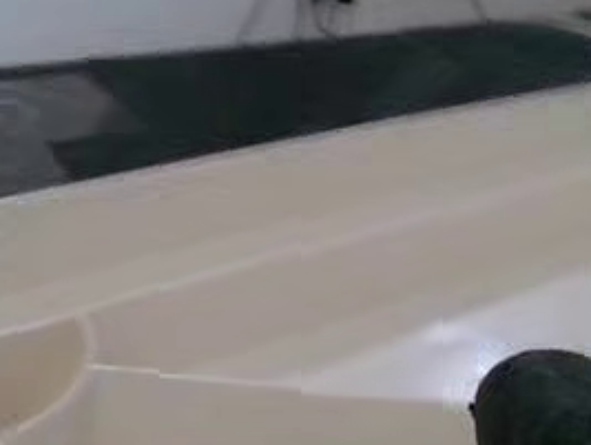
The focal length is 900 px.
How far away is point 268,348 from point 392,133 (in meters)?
0.114

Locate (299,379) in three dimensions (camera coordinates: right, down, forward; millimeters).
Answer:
(1, 45, 254)

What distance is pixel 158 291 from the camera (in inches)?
9.35

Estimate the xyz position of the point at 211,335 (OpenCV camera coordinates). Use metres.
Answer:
(-0.024, 0.031, 0.246)

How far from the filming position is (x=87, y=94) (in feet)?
1.249

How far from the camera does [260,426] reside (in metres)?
0.223

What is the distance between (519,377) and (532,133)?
0.978ft

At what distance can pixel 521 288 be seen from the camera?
0.317m

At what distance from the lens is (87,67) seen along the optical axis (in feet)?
1.312

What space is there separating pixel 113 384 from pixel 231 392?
0.098ft

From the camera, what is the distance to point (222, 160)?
28.9 centimetres

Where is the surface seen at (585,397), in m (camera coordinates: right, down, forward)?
(0.027, 0.017, 0.088)

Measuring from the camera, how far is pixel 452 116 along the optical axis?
0.359 meters

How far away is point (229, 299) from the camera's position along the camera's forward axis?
252 millimetres

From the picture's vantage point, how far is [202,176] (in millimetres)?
283
